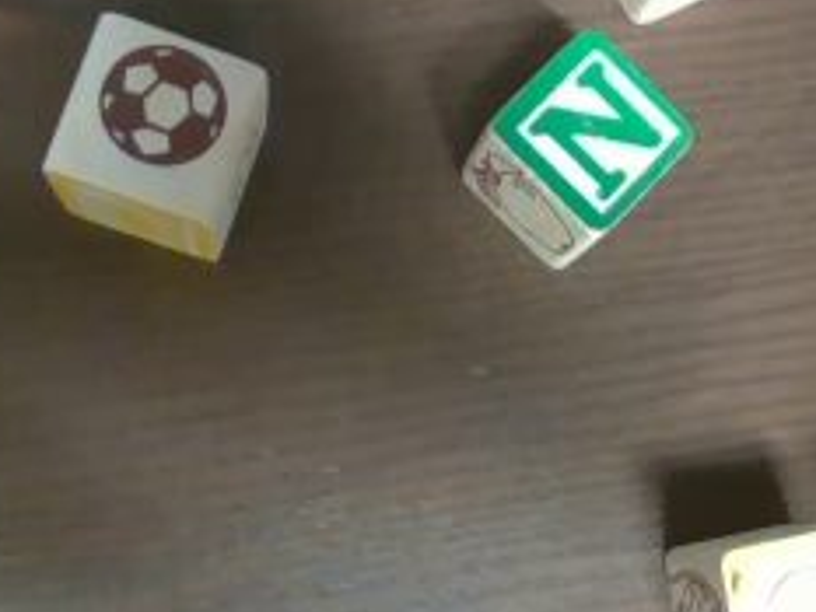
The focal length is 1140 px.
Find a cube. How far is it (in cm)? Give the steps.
Location: (159, 134)
Edge pixels: (68, 104), (250, 169)
Span in pixels = √((250 - 68)² + (169 - 104)²) = 193 px
True span ≈ 3.2 cm
Distance from the camera = focal length × true span / span in pixels = 1140 × 3.2 / 193 = 18.9 cm
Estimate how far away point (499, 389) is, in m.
0.23
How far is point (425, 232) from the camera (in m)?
0.23
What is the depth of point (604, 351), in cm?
23.6
